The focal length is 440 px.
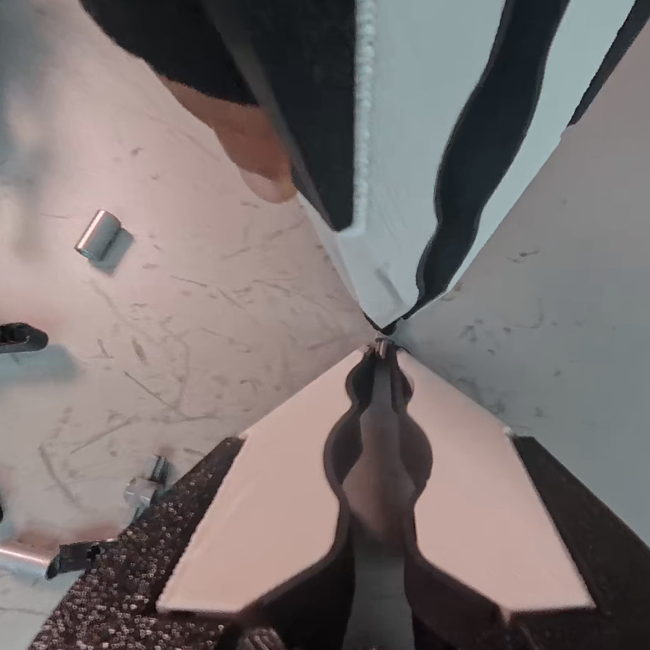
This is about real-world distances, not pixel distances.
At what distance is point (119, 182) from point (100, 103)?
0.115 feet

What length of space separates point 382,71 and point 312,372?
10.4 cm

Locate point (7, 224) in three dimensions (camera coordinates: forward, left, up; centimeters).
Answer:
(18.0, 10.7, 3.1)

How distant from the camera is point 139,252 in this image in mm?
174

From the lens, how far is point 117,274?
0.560ft

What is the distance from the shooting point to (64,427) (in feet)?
0.49

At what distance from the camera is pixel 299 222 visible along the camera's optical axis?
0.577 ft

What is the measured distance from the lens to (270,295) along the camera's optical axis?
165 millimetres

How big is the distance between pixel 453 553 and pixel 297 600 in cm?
2.5

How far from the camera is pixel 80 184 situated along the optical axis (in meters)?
0.18

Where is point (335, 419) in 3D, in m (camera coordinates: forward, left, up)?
(0.100, -0.003, -0.022)

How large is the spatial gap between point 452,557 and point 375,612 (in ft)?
0.26

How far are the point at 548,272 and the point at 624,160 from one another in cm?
6.3

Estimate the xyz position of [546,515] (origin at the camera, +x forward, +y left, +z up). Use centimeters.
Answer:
(6.9, -3.9, -3.4)

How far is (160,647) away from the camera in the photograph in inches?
2.20

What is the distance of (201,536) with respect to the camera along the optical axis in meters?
0.07

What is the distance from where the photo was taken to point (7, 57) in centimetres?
20.8

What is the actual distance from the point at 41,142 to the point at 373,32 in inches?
6.87
